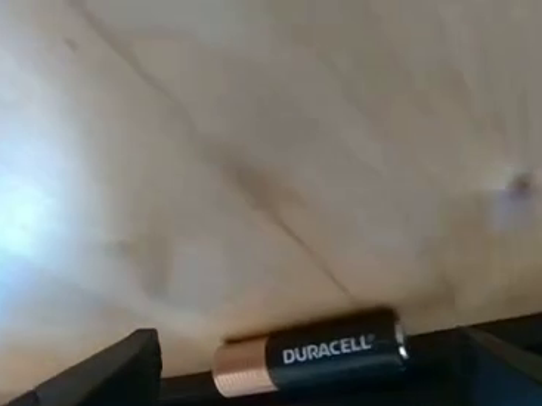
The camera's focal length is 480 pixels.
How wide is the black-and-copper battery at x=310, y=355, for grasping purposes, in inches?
about 0.6 in
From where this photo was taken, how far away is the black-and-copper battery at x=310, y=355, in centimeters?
about 11.9 cm
